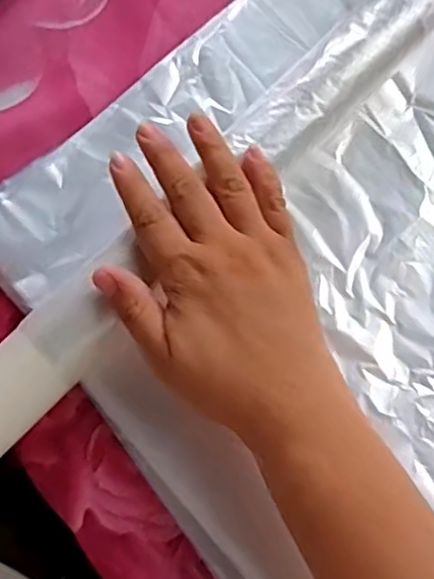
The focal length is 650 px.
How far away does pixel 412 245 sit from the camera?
354 mm

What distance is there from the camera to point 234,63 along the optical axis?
36.2 cm

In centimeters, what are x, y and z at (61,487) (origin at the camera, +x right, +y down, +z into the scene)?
(-7.8, 9.9, 33.7)

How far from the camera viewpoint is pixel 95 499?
1.101 feet

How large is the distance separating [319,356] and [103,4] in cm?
25.3

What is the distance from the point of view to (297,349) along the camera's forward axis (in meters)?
0.283

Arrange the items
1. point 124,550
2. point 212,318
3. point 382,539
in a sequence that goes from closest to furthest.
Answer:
1. point 382,539
2. point 212,318
3. point 124,550

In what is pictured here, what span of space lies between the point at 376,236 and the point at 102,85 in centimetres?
17.9

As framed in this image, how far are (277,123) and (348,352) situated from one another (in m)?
0.125

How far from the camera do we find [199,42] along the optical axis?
366 mm

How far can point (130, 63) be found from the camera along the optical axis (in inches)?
14.60

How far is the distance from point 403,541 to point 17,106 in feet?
0.971

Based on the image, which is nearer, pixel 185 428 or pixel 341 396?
pixel 341 396

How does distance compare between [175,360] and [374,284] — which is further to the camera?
[374,284]

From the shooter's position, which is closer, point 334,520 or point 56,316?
point 334,520

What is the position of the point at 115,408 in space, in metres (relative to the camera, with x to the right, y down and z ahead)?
(-0.052, 0.060, 0.339)

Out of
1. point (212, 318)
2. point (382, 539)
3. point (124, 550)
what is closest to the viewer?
point (382, 539)

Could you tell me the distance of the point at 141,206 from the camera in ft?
0.984

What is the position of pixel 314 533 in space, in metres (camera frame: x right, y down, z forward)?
(0.038, 0.095, 0.264)

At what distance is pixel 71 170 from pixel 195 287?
11.5cm

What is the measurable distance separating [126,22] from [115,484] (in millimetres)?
263

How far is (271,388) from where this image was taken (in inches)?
10.90

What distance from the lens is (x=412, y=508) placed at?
0.855ft
